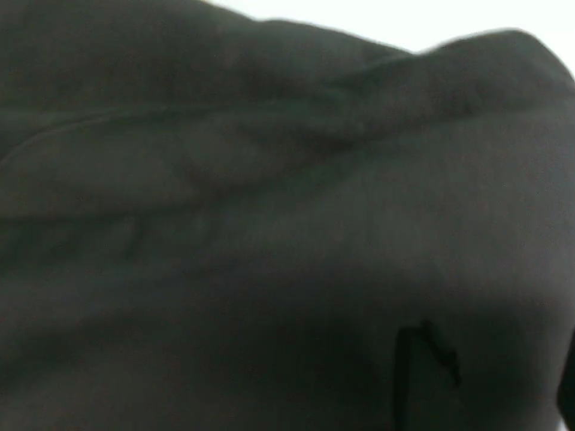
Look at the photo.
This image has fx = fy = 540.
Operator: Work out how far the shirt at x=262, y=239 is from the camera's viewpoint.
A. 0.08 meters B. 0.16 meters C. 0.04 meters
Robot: B. 0.16 meters
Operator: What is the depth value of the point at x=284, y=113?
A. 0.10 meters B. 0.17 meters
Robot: B. 0.17 meters
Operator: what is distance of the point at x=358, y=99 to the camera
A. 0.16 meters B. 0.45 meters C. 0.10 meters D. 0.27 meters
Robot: A. 0.16 meters
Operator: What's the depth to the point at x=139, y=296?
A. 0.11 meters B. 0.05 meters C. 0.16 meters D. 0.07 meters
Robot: C. 0.16 meters
